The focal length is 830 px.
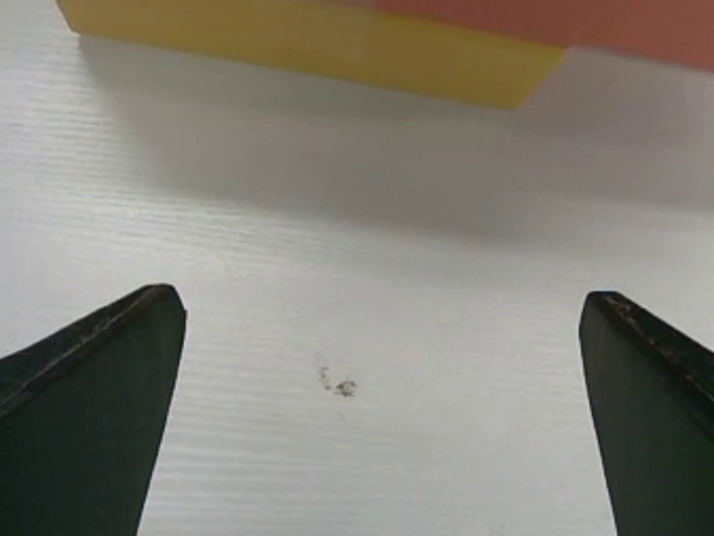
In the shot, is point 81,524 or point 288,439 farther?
point 288,439

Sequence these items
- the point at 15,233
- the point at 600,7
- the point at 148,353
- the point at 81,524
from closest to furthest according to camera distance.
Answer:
the point at 81,524
the point at 148,353
the point at 600,7
the point at 15,233

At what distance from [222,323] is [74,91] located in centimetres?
11.7

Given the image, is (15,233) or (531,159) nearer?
(15,233)

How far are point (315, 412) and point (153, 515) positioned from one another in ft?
0.240

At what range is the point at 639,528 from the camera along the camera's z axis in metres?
0.117

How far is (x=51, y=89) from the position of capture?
1.150 feet

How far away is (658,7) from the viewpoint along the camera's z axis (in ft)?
0.910

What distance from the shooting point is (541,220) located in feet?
1.213

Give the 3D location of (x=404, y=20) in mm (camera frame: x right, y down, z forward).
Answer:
(17, -91, 295)

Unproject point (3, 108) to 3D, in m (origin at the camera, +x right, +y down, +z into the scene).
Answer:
(-0.146, -0.066, 0.347)

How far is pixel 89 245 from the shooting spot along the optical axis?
343mm

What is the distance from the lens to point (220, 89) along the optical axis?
0.360m

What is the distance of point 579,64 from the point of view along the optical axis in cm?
38.4

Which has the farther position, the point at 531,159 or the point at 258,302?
the point at 531,159

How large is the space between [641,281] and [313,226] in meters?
0.151

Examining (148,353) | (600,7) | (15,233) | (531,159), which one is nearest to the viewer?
(148,353)

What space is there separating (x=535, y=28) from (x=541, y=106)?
95 mm

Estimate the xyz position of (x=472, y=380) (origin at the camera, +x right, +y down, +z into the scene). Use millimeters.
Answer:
(50, 48, 354)

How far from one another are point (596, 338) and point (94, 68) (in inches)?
11.01

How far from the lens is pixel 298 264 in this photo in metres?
0.352

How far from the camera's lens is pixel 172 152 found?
1.158 ft

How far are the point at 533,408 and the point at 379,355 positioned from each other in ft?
0.232
